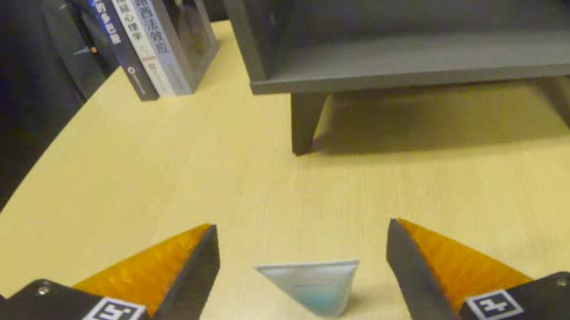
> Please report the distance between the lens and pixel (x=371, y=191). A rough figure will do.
Pixel (x=371, y=191) sits about 13 in away.
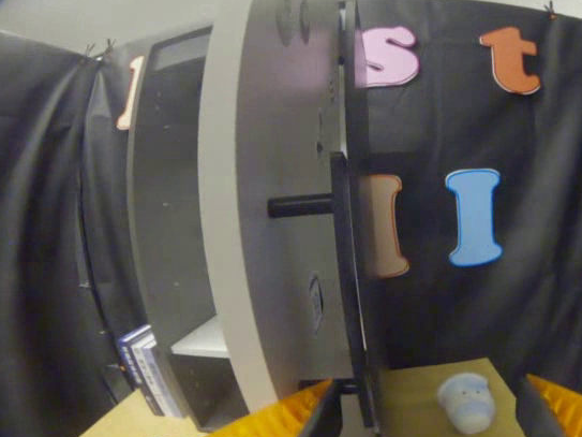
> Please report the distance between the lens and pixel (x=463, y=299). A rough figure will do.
Pixel (x=463, y=299) sits about 36 in away.
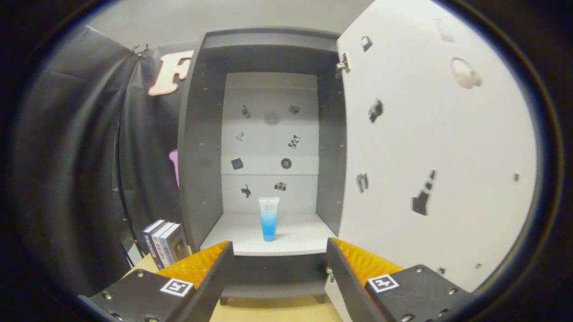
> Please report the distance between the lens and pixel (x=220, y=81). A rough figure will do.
Pixel (x=220, y=81) sits about 21 in away.
